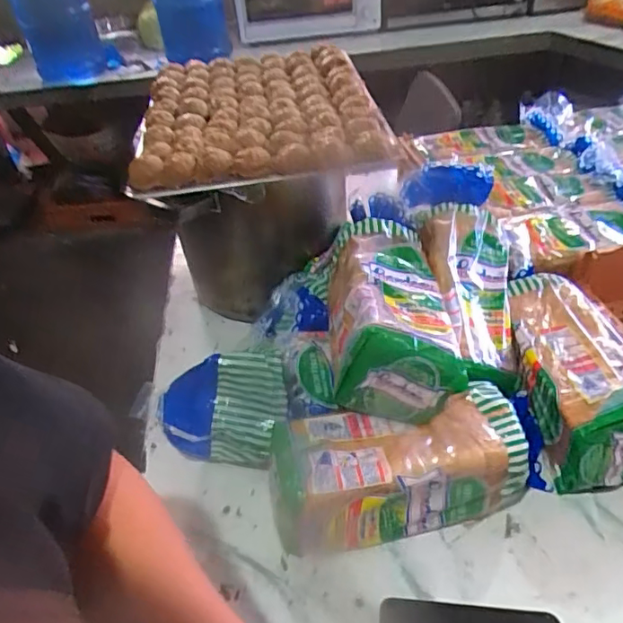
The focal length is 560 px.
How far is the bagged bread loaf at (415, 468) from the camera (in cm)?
61.3
